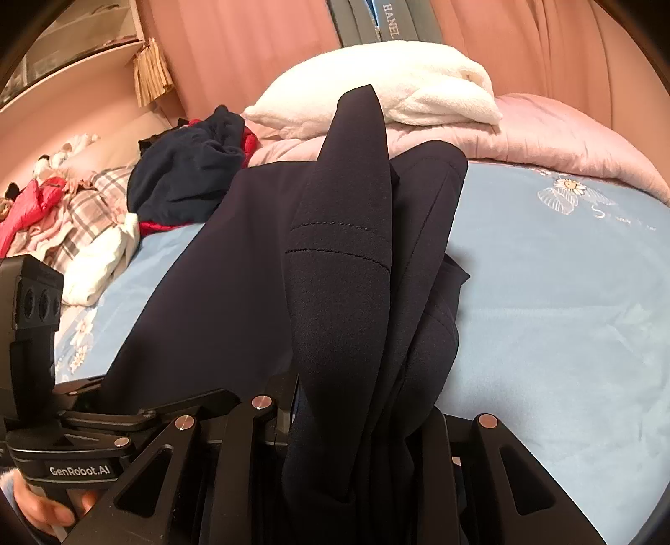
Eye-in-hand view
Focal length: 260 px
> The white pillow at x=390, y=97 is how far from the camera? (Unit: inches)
roughly 13.1 inches
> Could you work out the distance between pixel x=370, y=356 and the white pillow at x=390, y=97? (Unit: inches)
roughly 16.8 inches
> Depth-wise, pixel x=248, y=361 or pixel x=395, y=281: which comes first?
pixel x=395, y=281
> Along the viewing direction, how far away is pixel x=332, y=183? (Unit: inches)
roughly 3.0 inches
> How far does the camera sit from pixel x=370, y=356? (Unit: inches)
roughly 2.6 inches
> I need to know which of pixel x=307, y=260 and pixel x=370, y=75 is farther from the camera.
pixel x=370, y=75
